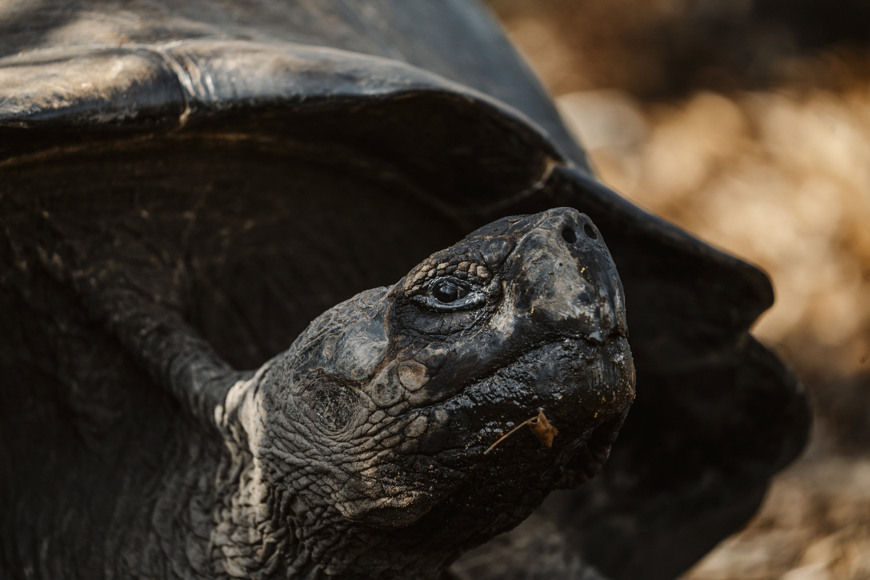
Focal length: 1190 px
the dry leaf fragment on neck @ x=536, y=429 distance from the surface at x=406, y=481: 2.2 inches
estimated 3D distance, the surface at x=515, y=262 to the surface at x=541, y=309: 0.8 inches
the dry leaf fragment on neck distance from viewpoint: 15.7 inches
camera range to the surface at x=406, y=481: 16.6 inches
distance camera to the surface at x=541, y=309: 15.4 inches
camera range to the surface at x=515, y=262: 15.7 inches
